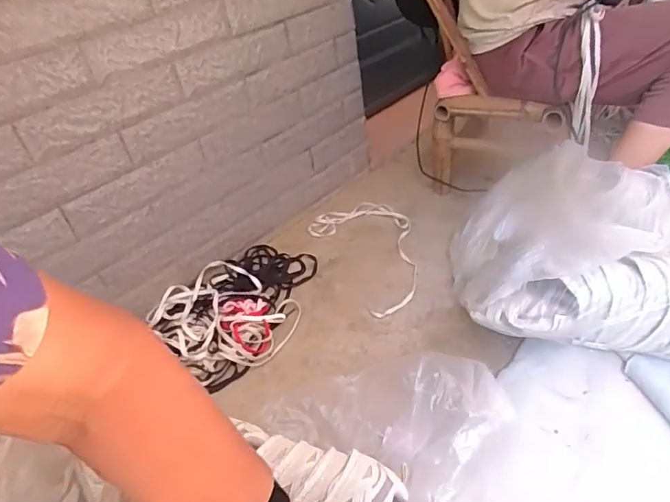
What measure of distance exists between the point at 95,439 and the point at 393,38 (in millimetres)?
1315

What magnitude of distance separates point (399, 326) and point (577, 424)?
32.0cm

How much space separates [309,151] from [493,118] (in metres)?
0.391

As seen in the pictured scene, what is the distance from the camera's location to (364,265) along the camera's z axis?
993mm

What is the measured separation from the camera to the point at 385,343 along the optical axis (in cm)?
84.1

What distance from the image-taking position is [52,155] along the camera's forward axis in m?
0.732

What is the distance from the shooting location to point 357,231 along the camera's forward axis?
42.69 inches

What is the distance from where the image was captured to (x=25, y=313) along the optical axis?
0.768ft

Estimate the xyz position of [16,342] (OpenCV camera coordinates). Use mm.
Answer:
(-137, 40, 230)

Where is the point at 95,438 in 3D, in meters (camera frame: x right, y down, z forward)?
(-0.130, 0.103, 0.287)

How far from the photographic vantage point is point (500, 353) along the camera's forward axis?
801 millimetres

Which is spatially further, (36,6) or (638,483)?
(36,6)

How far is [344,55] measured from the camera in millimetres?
1076

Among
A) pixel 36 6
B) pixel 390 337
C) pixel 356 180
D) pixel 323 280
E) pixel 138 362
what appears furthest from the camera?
pixel 356 180

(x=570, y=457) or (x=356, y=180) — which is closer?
(x=570, y=457)

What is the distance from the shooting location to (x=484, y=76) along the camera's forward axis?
968 millimetres

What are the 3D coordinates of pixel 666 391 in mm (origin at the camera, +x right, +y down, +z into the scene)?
(477, 202, 677)

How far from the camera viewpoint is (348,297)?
0.931m

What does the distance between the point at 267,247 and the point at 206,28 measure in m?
0.431

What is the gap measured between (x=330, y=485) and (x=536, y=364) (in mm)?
417

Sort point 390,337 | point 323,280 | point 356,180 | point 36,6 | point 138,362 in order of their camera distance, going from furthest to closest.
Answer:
point 356,180, point 323,280, point 390,337, point 36,6, point 138,362

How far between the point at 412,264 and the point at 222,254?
37.3 cm

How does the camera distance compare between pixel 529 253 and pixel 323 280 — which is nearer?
pixel 529 253
